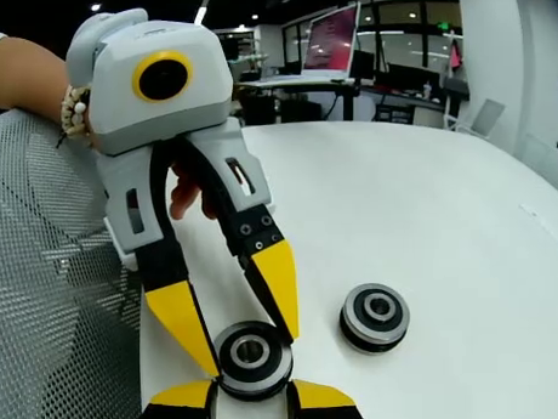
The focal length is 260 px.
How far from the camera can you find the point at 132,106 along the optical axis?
10.1 cm

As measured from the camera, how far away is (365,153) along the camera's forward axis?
0.420 m

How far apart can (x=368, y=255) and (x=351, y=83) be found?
57.9 centimetres

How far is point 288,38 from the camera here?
4598 mm

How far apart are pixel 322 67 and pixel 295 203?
0.655 meters

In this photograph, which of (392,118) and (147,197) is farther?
(392,118)

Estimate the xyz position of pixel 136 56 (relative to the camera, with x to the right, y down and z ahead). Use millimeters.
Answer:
(-59, -72, 87)

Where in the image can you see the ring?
[255, 328]

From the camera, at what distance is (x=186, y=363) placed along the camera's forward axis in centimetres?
11.9

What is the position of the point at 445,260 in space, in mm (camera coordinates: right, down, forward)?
(153, 38, 196)

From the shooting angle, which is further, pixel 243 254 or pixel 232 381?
pixel 243 254

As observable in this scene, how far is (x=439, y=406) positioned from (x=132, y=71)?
0.753 feet

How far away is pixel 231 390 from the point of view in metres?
0.097

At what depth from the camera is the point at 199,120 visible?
129 mm

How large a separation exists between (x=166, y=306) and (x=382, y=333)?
0.366 feet

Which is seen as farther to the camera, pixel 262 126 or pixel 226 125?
pixel 262 126

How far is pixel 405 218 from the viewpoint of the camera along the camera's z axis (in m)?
0.252

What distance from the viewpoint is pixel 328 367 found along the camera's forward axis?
0.120 m
